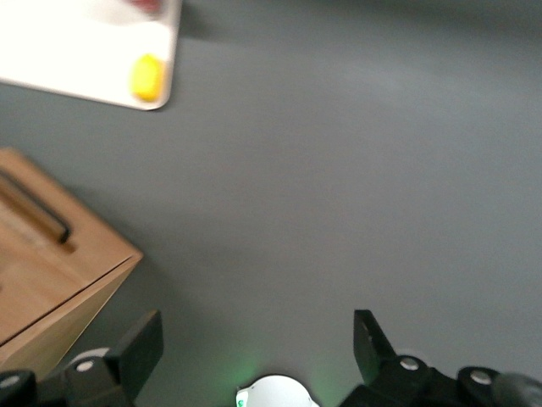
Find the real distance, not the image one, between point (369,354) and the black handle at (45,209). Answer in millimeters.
593 millimeters
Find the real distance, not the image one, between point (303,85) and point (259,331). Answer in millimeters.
496 millimeters
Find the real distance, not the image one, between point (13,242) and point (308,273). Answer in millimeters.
489 millimeters
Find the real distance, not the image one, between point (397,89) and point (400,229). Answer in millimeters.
253 millimeters
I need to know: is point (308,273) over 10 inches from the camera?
yes
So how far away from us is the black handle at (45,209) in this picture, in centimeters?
53.6 centimeters
